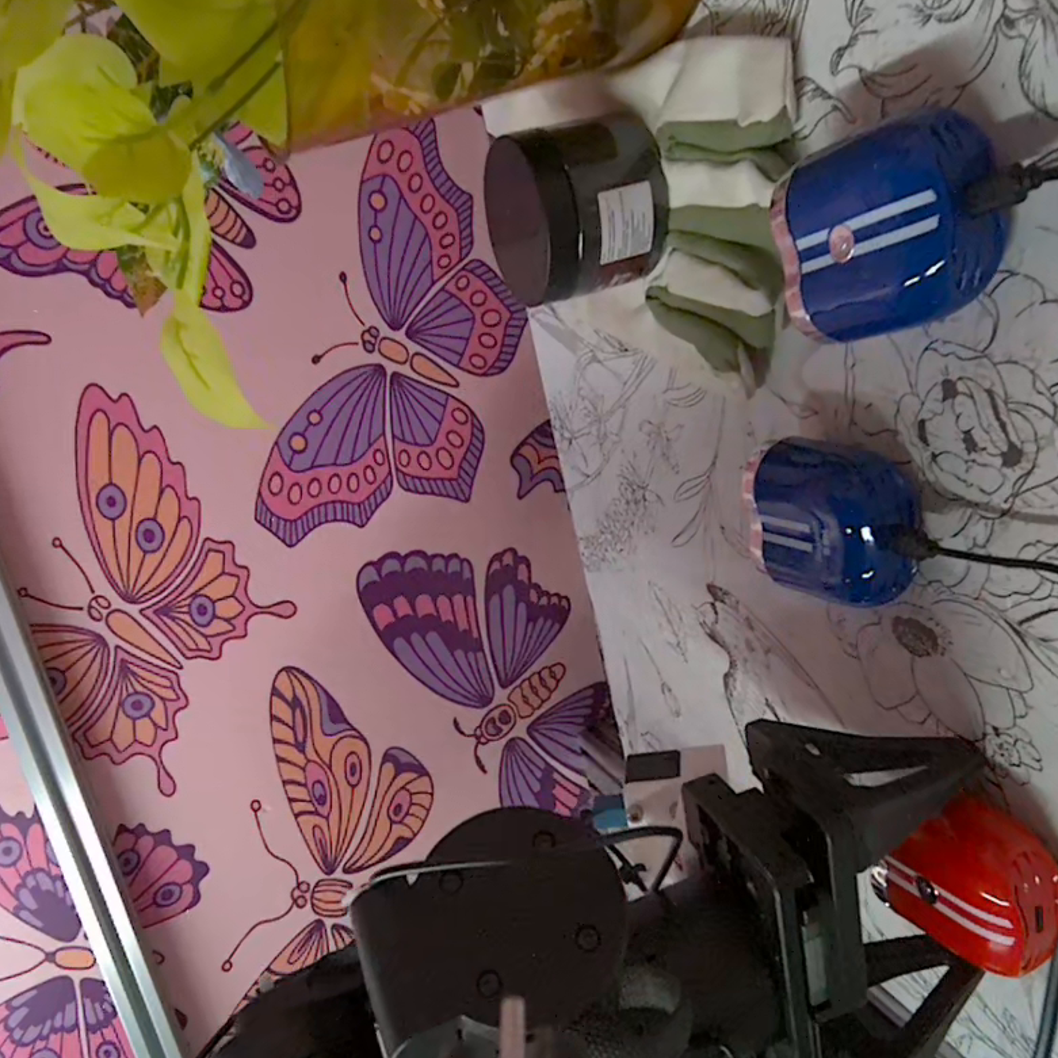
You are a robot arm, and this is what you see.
[request] Estimate depth: the dark jar seen at <572, 182>. Measure in mm. Reply in plain English.
[reply] Roughly 380 mm from the viewpoint.
[request] From this photo, how wide is the dark jar seen at <572, 182>? Measure in mm. Reply in plain English.
[reply] 80 mm or so.
